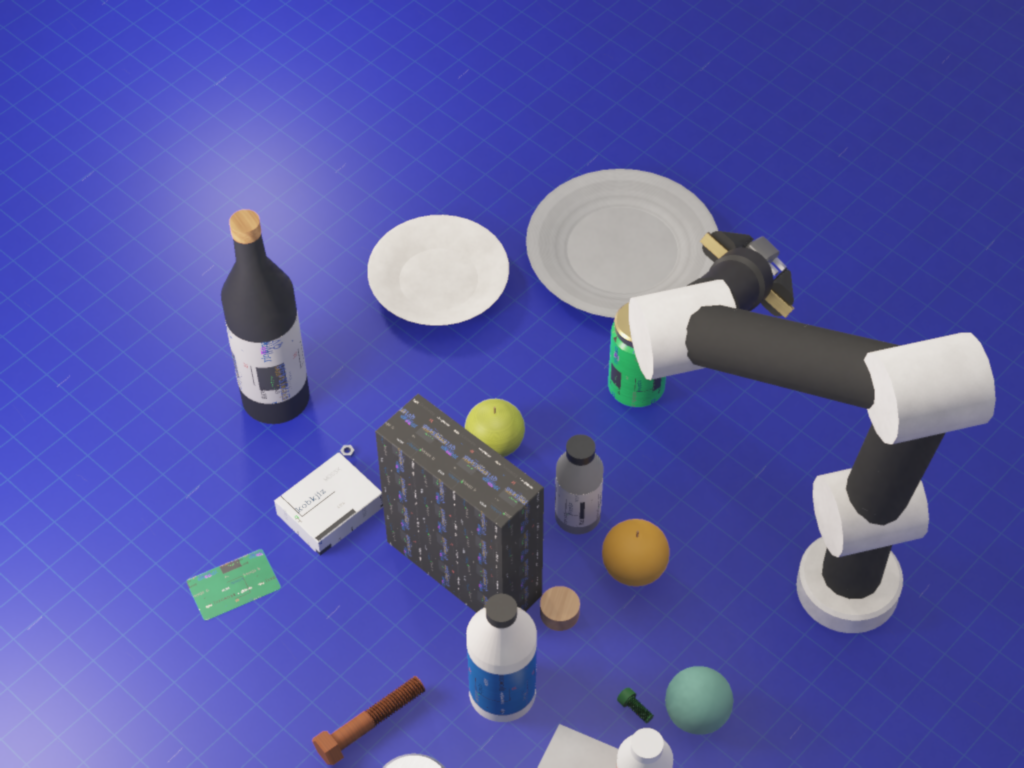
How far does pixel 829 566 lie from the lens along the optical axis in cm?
195.5

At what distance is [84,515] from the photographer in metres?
2.074

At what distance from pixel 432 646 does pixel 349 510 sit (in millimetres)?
174

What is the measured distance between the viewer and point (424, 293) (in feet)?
7.359

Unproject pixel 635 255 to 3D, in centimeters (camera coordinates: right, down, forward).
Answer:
(14.5, -15.1, 227.5)

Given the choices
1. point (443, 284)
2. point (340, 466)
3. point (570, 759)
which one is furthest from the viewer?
point (443, 284)

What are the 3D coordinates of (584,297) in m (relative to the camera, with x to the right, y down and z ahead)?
(0.083, -0.099, 2.227)

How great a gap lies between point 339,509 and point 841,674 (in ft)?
1.792

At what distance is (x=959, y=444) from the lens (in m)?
2.123

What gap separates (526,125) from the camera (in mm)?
2402

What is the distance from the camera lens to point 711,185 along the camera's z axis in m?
2.343

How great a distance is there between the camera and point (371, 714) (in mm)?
1912

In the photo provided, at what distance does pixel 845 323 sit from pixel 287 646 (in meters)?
0.738

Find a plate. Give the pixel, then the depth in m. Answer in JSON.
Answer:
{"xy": [438, 270], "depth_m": 2.263}

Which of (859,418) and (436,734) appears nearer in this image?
(436,734)

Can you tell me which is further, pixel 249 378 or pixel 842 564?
pixel 249 378

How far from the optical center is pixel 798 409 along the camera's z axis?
2.151 metres

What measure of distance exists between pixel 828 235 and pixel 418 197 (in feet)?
1.613

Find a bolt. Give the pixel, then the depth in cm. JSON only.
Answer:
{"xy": [365, 721], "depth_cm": 190.5}
